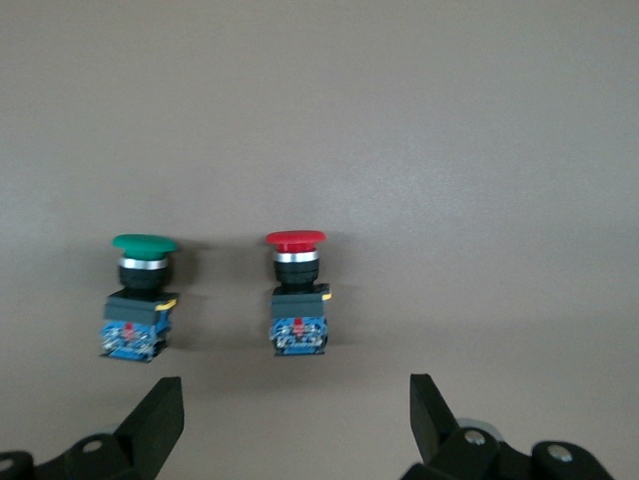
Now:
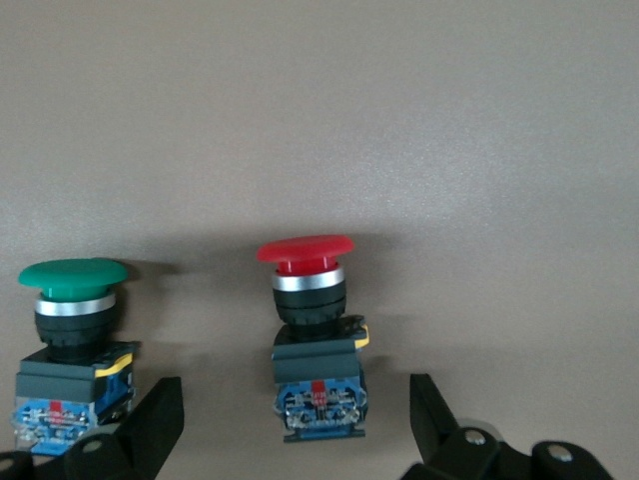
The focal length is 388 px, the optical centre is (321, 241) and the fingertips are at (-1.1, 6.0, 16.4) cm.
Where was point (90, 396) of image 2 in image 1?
[152, 321]
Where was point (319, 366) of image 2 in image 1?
[299, 309]
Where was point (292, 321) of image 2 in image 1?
[284, 281]
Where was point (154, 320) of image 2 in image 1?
[189, 279]
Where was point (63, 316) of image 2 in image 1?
[137, 269]
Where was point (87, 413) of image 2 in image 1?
[149, 332]
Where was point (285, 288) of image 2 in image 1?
[281, 260]
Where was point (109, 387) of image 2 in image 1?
[161, 319]
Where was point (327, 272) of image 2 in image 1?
[308, 252]
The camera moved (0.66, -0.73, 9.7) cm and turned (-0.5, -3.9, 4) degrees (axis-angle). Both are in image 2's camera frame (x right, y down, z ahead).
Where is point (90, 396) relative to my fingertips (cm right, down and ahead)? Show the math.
Same point in image 1: (152, 321)
Lens distortion: small
Without the rotation = (152, 321) rotated by (0.5, 3.9, -4) degrees = (188, 326)
Parallax in x = 188 - 90 = 98 px
Pixels from centre = 188 - 321 = -133 px
Depth = (focal length × move right - pixels from centre × move ahead) / parallax = (388 × 0.66 - (-133) × 9.7) / 98 = (256.08 - (-1290.1)) / 98 = 1546.18 / 98 = 15.8 cm
Right of the camera ≈ -9.6 cm
Down from the camera ≈ 6.4 cm
Offset = (right, down, depth) - fingertips = (-9.6, 6.4, 15.8) - (-1.1, 6.0, 16.4) = (-8.5, 0.4, -0.6) cm
Between the fingers? no
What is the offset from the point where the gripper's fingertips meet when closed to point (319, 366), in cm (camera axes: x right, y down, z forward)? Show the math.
Same point in image 1: (299, 309)
Lens distortion: small
Without the rotation = (299, 309) rotated by (0.5, 3.9, -4) degrees = (330, 306)
Parallax in y = 306 - 366 = -60 px
Pixels from centre = 306 - 241 = 65 px
Depth = (focal length × move down - pixels from centre × move ahead) / parallax = (388 × (-0.73) - 65 × 9.7) / (-60) = (-283.24 - 630.5) / (-60) = -913.74 / (-60) = 15.2 cm
Right of the camera = (x - centre x) × depth / focal length = (319 - 321) × 15.2 / 388 = -0.1 cm
Down from the camera = (y - centre y) × depth / focal length = (366 - 241) × 15.2 / 388 = 4.9 cm
Offset = (right, down, depth) - fingertips = (-0.1, 4.9, 15.2) - (-1.1, 6.0, 16.4) = (1.0, -1.1, -1.2) cm
Between the fingers? maybe
